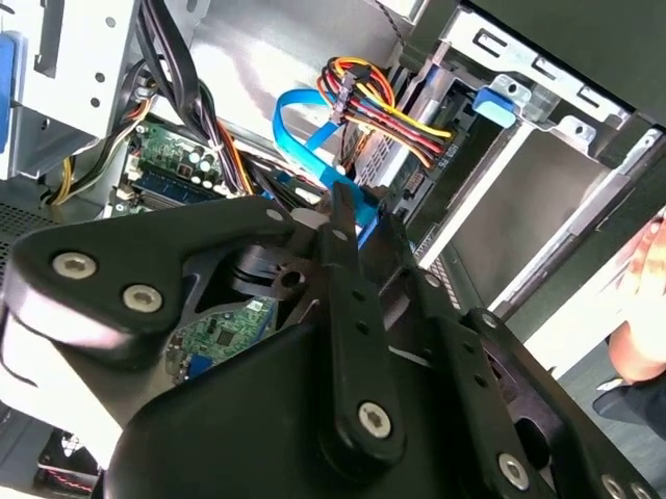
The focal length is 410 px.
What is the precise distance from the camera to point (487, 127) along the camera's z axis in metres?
0.173

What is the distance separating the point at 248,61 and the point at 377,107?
17.4cm

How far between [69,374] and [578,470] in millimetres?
95

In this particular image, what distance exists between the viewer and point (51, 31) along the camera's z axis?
0.467 ft

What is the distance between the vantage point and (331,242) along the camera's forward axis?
0.118 m

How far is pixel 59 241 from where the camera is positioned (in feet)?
0.234

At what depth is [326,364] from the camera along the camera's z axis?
76mm

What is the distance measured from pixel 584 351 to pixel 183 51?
19.87 inches

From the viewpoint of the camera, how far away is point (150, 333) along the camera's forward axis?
2.59 inches

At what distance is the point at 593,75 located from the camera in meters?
0.143

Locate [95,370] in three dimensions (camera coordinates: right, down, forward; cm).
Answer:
(-3.8, 2.0, 6.6)

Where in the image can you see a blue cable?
[302, 155]

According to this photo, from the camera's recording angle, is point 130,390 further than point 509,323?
No

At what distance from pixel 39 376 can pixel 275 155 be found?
0.232 metres

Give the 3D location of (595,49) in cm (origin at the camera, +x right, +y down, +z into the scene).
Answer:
(9.0, -6.7, 13.8)

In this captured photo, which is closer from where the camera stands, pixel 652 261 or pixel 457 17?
pixel 457 17

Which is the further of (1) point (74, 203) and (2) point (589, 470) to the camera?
(1) point (74, 203)

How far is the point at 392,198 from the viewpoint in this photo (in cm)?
19.6
